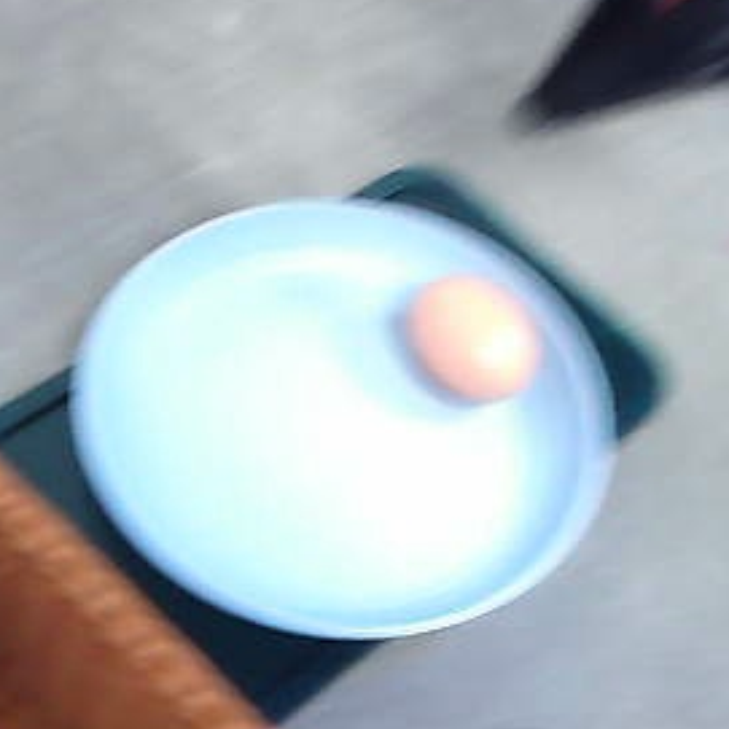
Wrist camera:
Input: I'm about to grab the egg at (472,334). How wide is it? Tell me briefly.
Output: Somewhere near 59 mm.
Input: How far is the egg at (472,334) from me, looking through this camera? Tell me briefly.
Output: Close to 499 mm.
